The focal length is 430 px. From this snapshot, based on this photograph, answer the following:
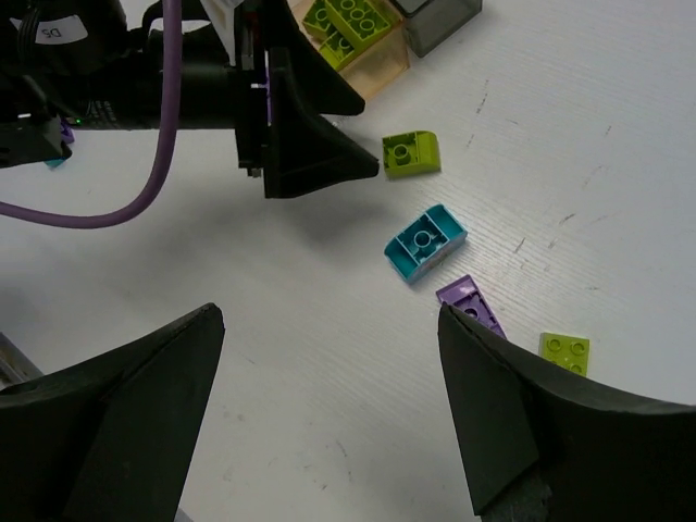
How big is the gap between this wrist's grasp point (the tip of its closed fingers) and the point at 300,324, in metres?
0.255

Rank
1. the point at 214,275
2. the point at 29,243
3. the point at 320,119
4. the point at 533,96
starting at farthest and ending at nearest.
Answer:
the point at 29,243, the point at 214,275, the point at 533,96, the point at 320,119

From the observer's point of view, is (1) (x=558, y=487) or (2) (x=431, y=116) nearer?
(1) (x=558, y=487)

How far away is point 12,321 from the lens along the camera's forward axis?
1.678ft

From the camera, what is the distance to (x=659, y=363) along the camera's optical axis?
12.20 inches

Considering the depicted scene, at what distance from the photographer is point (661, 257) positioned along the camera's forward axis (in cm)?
32.1

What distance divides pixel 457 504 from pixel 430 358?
0.376 feet

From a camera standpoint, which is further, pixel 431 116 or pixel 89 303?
pixel 89 303

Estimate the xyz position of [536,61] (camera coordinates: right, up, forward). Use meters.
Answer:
(0.167, 0.183, 0.375)

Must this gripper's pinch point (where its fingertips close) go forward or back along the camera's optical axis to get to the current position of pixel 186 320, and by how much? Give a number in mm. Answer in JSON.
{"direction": "back", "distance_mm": 24}

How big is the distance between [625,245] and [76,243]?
1.859 ft

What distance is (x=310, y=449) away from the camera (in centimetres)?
37.6

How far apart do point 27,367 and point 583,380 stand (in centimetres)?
59.3

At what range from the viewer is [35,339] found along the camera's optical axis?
19.49 inches

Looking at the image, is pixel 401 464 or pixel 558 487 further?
pixel 401 464

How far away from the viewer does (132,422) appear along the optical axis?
0.087 meters

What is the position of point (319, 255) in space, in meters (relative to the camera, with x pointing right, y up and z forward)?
(-0.028, 0.012, 0.406)

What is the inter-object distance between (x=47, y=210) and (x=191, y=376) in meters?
0.533

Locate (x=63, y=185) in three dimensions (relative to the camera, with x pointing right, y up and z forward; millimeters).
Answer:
(-354, 102, 524)

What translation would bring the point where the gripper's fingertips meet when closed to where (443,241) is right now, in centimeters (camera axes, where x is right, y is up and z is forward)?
(8.3, 3.7, 19.4)

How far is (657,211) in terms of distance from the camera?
32.7 cm

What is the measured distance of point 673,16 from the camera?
348mm

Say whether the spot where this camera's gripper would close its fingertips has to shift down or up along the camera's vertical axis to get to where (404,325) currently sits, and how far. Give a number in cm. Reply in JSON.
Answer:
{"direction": "down", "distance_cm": 3.4}

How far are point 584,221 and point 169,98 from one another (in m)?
0.313

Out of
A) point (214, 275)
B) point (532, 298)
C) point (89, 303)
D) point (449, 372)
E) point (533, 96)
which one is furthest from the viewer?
point (89, 303)

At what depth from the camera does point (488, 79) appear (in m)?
0.385

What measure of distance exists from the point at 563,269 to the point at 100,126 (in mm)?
351
